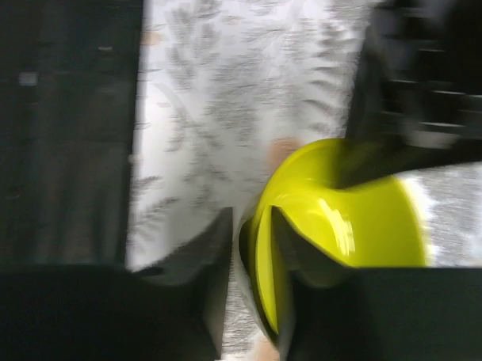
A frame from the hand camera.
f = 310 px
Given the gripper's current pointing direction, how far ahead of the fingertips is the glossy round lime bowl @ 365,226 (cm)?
1.8 cm

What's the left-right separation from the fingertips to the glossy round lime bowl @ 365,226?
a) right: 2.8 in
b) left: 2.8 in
a)

